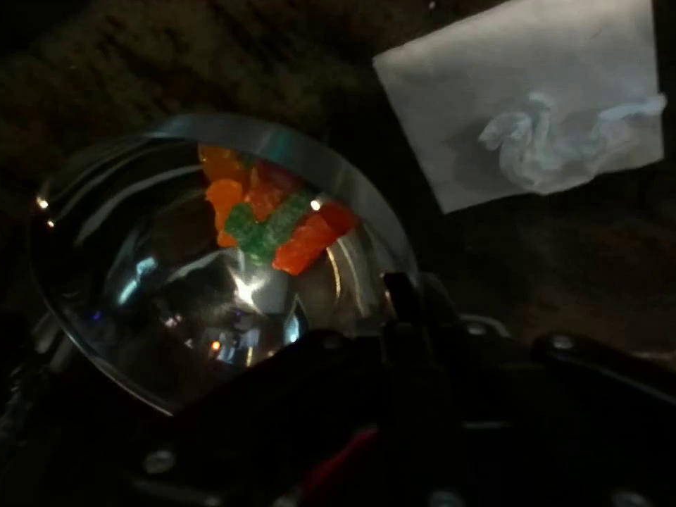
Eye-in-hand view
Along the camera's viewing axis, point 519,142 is 35 cm out.
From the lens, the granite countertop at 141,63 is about 38 cm away.
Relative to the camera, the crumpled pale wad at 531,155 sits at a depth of 36 cm.
